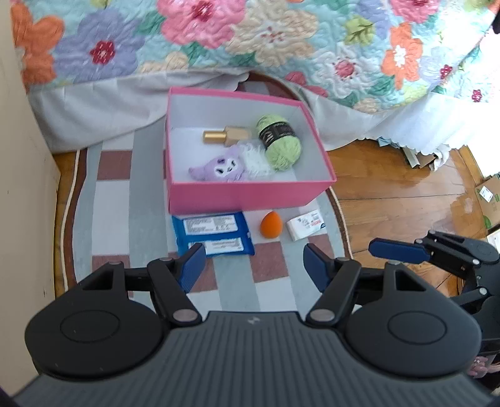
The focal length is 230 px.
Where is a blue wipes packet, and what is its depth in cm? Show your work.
Position in the image: (222, 234)
Endpoints: (176, 237), (249, 233)
Size in pixels = sqrt((249 - 176)^2 + (237 - 233)^2) = 73 px
Real size: about 12.6 cm
Depth = focal length * real size / size in pixels = 230 * 12.6 / 73 = 39.7 cm
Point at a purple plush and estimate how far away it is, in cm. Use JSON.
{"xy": [226, 167], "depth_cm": 42.5}
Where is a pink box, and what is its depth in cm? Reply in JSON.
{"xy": [195, 110], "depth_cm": 44.4}
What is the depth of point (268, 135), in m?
0.479
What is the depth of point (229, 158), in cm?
43.9
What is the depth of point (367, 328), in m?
0.052
